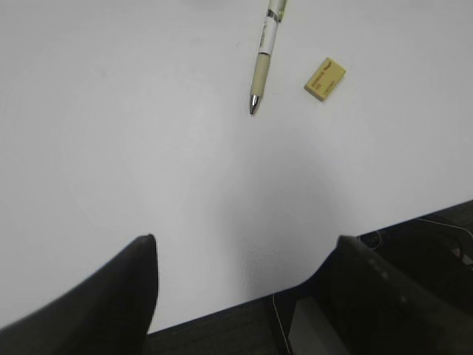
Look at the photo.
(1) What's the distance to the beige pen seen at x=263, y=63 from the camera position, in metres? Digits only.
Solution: 0.305
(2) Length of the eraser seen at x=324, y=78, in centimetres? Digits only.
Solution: 3.3
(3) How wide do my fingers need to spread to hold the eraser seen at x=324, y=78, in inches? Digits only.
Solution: 0.8
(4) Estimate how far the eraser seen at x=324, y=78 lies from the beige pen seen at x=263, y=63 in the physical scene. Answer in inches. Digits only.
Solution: 2.0
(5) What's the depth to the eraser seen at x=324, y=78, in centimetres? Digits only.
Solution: 29.7
